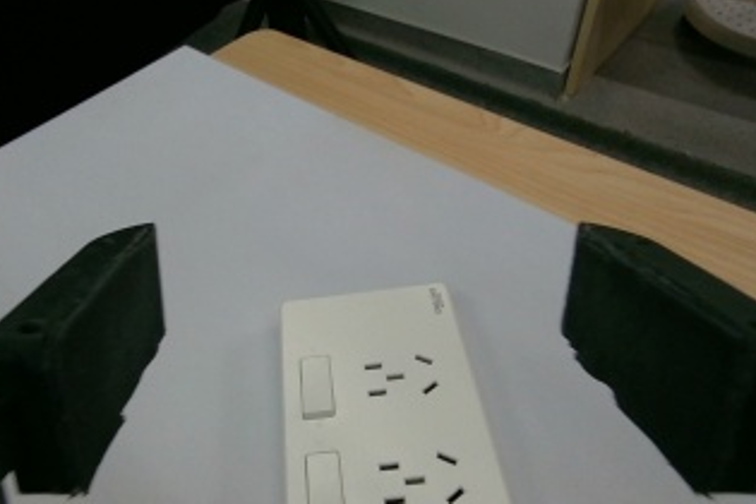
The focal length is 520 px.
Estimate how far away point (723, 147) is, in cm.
124.4
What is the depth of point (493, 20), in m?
1.43
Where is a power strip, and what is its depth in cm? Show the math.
Location: (387, 440)
Edges: (283, 399), (475, 393)
Size in pixels = √((475 − 283)² + (399 − 393)²) = 192 px
Physical size ≈ 8.3 cm
Distance = focal length × physical size / size in pixels = 520 × 8.3 / 192 = 22.5 cm
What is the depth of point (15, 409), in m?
0.07
